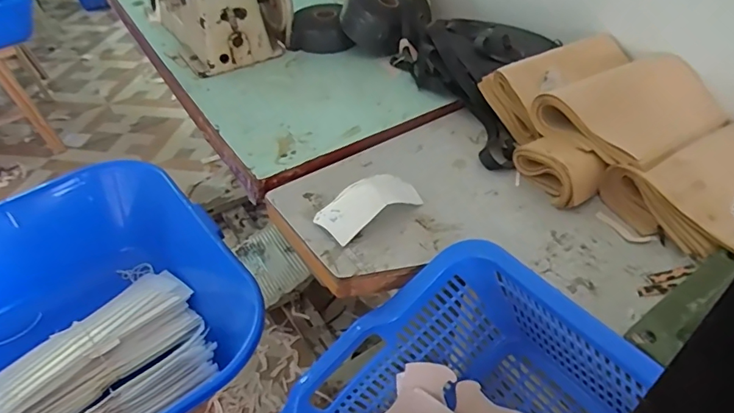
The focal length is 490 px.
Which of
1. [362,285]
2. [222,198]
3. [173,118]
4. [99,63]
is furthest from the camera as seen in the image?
[99,63]

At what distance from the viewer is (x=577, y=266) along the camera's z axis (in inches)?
20.82

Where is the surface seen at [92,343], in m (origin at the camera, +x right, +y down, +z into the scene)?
(-0.396, 0.198, 0.707)

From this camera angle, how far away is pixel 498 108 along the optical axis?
69.5 cm

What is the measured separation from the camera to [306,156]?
2.189 ft

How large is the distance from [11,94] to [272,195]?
1898mm

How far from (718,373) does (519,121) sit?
0.55 metres

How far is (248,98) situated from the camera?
0.76 meters

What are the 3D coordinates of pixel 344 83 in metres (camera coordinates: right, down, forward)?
(-0.038, -0.205, 0.811)

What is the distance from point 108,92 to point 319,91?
1.86 meters

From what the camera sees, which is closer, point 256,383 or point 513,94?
point 513,94

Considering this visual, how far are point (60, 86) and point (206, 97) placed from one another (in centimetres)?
204.5

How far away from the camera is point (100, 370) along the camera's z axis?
697mm

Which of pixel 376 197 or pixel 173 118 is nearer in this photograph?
pixel 376 197

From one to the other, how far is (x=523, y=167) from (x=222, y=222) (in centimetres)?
115.8

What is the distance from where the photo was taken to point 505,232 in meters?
0.57

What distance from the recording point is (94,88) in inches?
85.36

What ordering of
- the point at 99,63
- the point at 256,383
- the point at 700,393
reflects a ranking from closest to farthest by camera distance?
1. the point at 700,393
2. the point at 256,383
3. the point at 99,63

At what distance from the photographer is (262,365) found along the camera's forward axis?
48.54 inches

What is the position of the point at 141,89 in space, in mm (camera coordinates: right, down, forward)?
(-1013, -525, 2200)

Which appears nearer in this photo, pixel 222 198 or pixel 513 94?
pixel 513 94

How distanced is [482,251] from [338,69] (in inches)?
18.99

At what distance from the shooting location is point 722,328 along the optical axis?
15.5 centimetres
